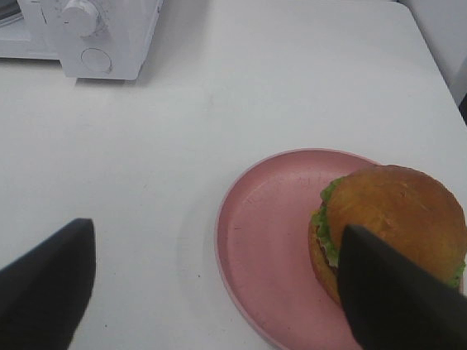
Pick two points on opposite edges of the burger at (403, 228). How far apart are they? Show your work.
Physical span ≈ 11.7 cm
Opposite edges: (308, 239), (465, 222)
Apparent span = sqrt((465 - 308)^2 + (239 - 222)^2) = 158 px
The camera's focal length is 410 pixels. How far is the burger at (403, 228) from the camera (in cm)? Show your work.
Depth = focal length * physical span / apparent span = 410 * 11.7 / 158 = 30.4 cm
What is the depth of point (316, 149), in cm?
42.5
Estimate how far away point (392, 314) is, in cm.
9.3
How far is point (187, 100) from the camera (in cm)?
52.2
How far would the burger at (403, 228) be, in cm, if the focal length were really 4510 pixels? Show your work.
Depth = focal length * physical span / apparent span = 4510 * 11.7 / 158 = 334.0 cm
